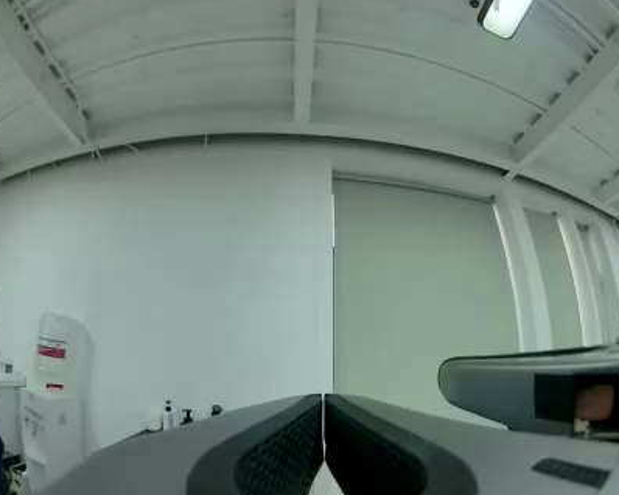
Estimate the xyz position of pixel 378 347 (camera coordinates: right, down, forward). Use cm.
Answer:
(40.3, 58.2, 124.6)

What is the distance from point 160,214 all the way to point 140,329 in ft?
2.48

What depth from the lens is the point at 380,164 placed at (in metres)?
1.75

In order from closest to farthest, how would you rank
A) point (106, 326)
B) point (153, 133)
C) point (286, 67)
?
point (106, 326) → point (286, 67) → point (153, 133)

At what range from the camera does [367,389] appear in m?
1.14

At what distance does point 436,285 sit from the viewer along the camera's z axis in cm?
143.4

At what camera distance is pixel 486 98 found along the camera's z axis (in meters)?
1.33

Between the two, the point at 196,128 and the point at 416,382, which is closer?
the point at 416,382

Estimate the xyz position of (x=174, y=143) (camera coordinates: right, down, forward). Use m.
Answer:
(-1.090, -0.863, 1.743)

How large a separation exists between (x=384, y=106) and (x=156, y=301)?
1963mm

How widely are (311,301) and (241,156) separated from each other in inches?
46.13

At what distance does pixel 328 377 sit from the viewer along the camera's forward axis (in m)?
1.07

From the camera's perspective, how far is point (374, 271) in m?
1.46

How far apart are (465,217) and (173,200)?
2.21m

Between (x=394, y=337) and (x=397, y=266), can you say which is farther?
(x=397, y=266)

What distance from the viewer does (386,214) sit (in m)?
1.66

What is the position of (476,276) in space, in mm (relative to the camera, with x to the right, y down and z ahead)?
(1229, 183, 1480)

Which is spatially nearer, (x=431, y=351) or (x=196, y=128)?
(x=431, y=351)

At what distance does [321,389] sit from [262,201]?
117.0 centimetres

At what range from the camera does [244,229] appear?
1.42 meters

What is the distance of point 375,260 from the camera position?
1.49 metres

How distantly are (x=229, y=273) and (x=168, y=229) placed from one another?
0.54 meters

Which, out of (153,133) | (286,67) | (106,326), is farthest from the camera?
(153,133)
